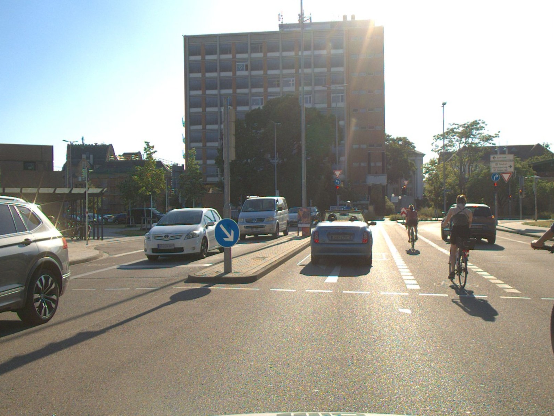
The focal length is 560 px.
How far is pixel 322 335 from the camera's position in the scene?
678 cm

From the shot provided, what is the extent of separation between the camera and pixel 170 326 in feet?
23.8

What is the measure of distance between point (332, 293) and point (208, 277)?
2868mm

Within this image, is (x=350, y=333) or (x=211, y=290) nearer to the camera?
(x=350, y=333)

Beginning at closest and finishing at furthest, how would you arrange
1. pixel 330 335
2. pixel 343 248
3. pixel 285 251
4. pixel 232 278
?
pixel 330 335, pixel 232 278, pixel 343 248, pixel 285 251

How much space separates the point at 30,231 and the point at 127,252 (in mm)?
12919

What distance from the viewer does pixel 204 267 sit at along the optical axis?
1438cm

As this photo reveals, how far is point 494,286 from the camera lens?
10.8m

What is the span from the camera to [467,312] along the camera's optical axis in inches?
325

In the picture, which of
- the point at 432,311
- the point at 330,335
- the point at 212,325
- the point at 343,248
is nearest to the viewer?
the point at 330,335

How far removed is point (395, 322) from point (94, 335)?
3876 millimetres

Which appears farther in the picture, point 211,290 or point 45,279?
point 211,290

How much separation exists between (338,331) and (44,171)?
5293 cm

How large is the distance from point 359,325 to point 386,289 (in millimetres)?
3156

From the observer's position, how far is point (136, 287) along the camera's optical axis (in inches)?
436

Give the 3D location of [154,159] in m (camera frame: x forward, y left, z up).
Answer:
(38.92, 8.46, 3.17)

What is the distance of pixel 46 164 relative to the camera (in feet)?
179

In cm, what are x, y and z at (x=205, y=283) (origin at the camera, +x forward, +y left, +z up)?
(1144, 145, -146)

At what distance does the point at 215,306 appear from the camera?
865cm

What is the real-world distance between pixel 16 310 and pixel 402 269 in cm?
889

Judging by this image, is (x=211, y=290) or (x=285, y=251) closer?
(x=211, y=290)

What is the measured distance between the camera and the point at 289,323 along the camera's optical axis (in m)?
7.46

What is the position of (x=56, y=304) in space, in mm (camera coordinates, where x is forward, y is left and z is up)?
(7904, 3072, -1279)
